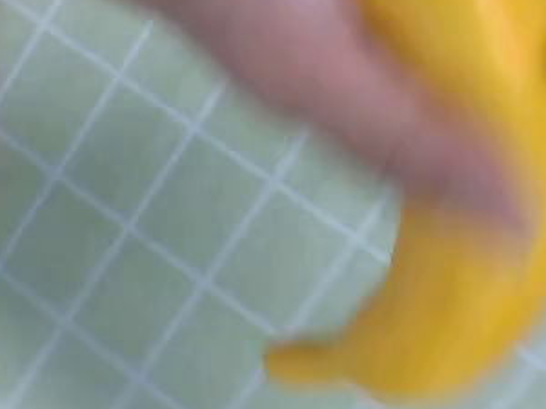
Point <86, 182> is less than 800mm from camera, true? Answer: Yes.
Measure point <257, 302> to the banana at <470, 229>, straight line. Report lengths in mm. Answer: ~224mm.
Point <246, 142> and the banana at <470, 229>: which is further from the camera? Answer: Point <246, 142>.
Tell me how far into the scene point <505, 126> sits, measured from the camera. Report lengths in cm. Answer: ~20.5cm.
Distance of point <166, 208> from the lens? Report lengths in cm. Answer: ~44.9cm.
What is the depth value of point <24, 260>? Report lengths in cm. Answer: ~46.4cm.
